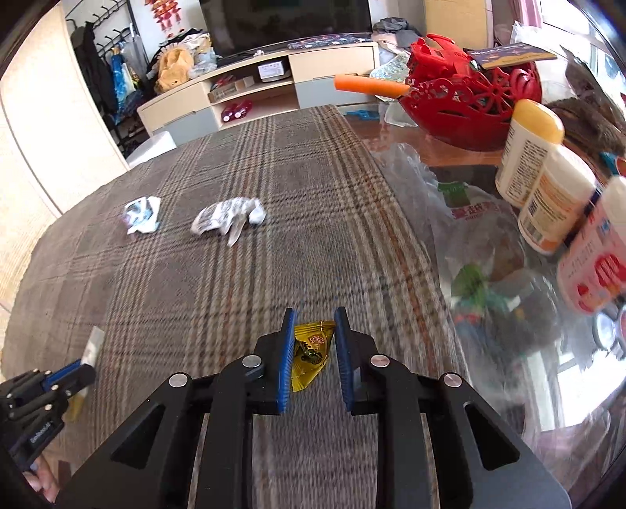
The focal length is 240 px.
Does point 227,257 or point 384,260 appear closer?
point 384,260

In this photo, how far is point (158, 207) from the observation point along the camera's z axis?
0.785 feet

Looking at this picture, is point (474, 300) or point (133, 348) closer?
point (133, 348)

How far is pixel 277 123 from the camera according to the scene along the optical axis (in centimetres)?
33.9

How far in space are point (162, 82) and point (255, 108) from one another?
65.6cm

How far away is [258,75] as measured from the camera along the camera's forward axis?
3.750 ft

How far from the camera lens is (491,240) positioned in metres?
0.239

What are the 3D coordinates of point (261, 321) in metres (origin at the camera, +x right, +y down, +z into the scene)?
(-0.032, 0.040, 0.145)

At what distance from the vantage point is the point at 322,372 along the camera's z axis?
0.120m

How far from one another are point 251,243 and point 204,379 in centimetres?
12.7

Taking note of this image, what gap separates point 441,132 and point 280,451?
1.054 ft

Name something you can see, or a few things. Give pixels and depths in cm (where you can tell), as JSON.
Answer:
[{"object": "red openwork basket", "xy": [470, 106], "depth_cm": 16.0}, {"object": "yellow wrapper", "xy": [311, 352], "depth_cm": 10.7}, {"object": "carrot", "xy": [369, 87], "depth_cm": 22.6}, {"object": "clear plastic bag", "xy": [481, 250]}, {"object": "glass tabletop", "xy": [442, 156]}]

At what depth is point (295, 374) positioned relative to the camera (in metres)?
0.106

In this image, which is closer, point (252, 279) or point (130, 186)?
point (252, 279)

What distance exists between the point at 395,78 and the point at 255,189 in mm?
1339

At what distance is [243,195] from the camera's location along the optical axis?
230mm

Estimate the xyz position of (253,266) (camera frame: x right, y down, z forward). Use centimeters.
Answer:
(-4.3, 0.6, 17.3)

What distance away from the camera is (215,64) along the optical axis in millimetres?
969
